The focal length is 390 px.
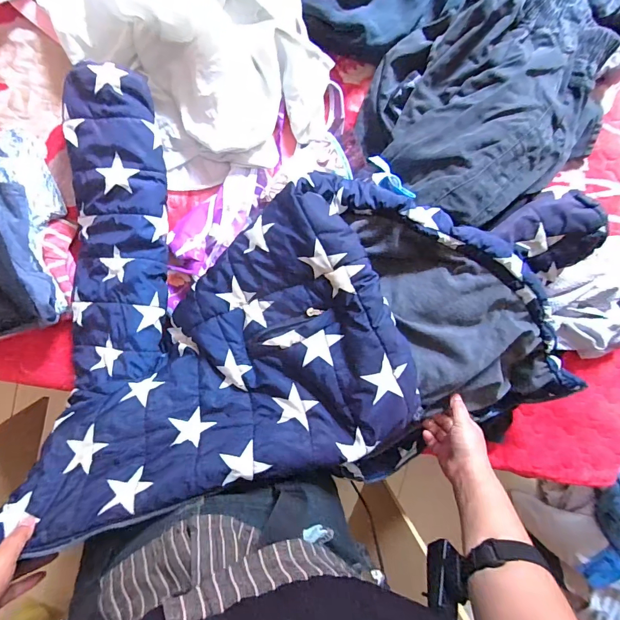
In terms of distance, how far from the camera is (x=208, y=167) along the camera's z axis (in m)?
0.623

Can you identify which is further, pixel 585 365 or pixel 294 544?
pixel 585 365

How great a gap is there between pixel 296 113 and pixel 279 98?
0.045 m

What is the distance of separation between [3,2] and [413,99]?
24.31 inches

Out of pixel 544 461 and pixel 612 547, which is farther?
pixel 612 547

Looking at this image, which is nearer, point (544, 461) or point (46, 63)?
point (46, 63)

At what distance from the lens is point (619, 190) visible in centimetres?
72.1

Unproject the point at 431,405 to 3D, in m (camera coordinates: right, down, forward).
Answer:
(0.167, 0.136, 0.562)

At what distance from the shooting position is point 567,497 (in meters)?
1.260

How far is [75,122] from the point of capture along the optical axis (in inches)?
20.83

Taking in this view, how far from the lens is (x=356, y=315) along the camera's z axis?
470 mm

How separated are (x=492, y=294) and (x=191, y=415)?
1.375 ft

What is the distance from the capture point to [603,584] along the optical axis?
1.229 m

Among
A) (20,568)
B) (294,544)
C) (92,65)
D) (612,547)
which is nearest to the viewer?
(294,544)

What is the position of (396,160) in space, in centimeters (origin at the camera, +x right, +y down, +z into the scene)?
(12.3, -21.7, 58.0)

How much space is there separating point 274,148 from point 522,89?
1.151ft

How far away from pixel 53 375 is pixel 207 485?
0.382 meters

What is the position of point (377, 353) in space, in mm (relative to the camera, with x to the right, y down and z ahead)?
(76, 51, 458)

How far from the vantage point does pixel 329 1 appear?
556 mm

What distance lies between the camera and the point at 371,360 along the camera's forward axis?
18.06 inches

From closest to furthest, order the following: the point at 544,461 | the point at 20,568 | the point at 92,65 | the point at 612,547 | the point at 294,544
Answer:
the point at 294,544, the point at 20,568, the point at 92,65, the point at 544,461, the point at 612,547

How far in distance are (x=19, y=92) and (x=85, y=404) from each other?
49.6 centimetres

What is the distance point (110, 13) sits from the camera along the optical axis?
1.750 ft
